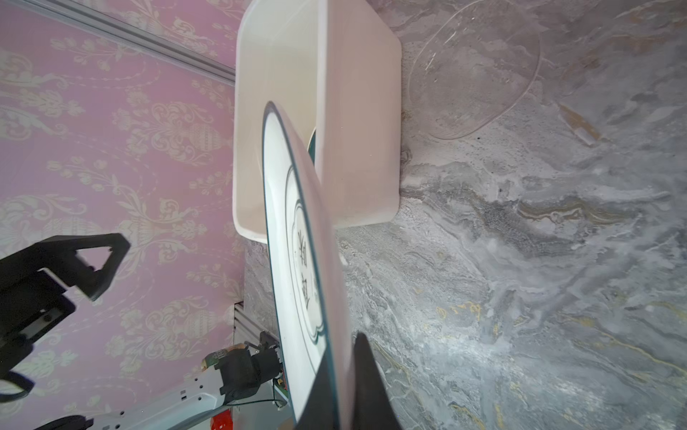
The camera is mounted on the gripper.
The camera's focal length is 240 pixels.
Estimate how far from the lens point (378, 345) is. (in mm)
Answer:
The depth is 401 mm.
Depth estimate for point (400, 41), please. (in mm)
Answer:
The camera is 384 mm from point (400, 41).
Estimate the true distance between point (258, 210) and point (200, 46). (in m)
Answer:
They're about 0.603 m apart.
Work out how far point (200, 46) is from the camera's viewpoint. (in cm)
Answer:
It's 69.3 cm away.
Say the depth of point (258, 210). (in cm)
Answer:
About 38.9 cm from the camera.
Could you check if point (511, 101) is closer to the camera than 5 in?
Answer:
No.
